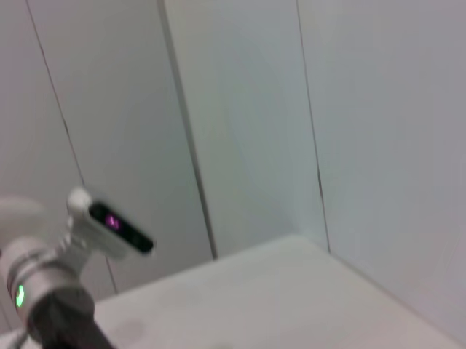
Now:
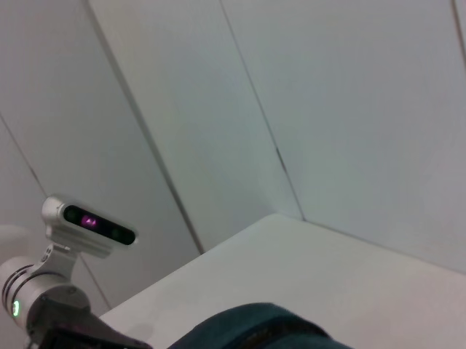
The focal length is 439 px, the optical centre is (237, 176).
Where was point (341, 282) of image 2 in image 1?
[353, 337]
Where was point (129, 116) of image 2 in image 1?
[169, 98]
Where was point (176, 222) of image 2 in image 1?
[190, 213]
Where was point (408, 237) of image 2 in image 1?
[436, 311]
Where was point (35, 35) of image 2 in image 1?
out of view
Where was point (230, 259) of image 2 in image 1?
[241, 276]
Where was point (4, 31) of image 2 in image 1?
out of view
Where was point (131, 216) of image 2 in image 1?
[148, 196]
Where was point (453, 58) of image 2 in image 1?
out of view
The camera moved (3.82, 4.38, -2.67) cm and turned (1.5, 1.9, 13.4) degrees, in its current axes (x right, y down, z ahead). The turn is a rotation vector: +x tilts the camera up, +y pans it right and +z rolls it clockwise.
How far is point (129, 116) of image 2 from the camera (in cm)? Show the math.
In image 1: (169, 98)
Lens distortion: small
With the camera's turn undone = (169, 98) rotated by (-1.5, -1.9, -13.4) degrees = (139, 129)
Disparity in y = 129 - 116 = 13 px
Pixels from centre = 129 - 176 = -47 px
Depth = (focal length · move down - pixels from centre · move ahead) / disparity = (439 · 4.38 - (-47) · (-2.67)) / 13 = (1922.82 - 125.49) / 13 = 1797.33 / 13 = 138.3 cm
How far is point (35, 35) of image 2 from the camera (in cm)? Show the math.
In image 1: out of view, so can't triangulate
Depth by eye ≈ 126.5 cm
